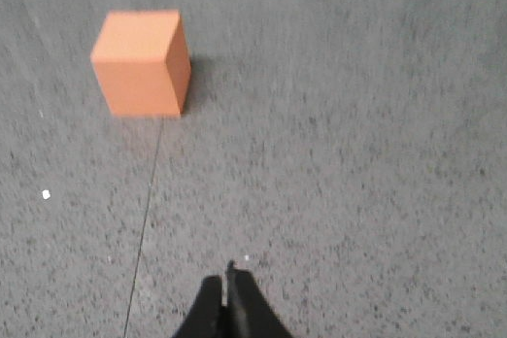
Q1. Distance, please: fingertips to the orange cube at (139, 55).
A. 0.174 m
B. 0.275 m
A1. B

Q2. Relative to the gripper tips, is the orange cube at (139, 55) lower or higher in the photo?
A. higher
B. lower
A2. A

